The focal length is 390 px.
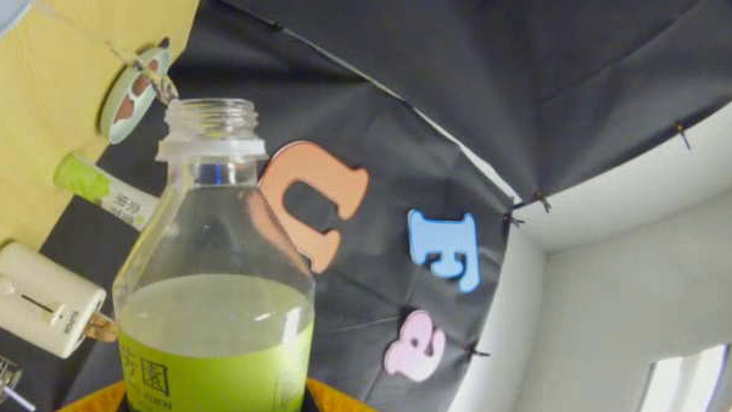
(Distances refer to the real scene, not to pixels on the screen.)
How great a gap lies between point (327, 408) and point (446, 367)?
4.184 feet

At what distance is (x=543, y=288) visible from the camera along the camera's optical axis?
2015 mm

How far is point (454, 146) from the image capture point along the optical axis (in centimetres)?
137.1

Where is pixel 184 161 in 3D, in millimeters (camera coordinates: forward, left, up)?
(103, 51, 15)

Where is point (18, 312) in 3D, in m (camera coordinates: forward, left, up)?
(0.335, 0.426, -0.161)

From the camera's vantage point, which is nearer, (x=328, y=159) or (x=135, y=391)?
(x=135, y=391)

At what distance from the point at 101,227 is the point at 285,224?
1.396 ft

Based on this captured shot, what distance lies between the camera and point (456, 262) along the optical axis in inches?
51.08

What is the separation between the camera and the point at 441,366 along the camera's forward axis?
121.2 centimetres

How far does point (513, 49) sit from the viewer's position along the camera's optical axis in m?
1.017

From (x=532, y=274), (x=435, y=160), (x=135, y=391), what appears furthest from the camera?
(x=532, y=274)

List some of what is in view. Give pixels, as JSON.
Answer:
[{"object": "white wall", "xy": [636, 312]}, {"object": "clear uncapped bottle", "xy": [213, 349]}, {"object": "round patterned disc", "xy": [137, 95]}]

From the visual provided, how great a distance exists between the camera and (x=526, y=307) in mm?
1845

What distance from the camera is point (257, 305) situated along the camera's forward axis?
0.097 metres

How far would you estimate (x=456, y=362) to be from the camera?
1.267m

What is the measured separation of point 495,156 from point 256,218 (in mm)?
1398

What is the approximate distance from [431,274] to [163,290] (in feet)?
3.846

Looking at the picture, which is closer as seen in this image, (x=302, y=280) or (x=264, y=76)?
(x=302, y=280)
